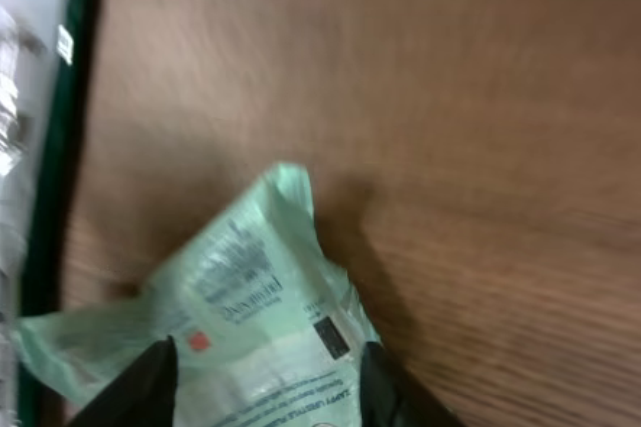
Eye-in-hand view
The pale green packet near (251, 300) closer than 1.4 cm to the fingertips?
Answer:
No
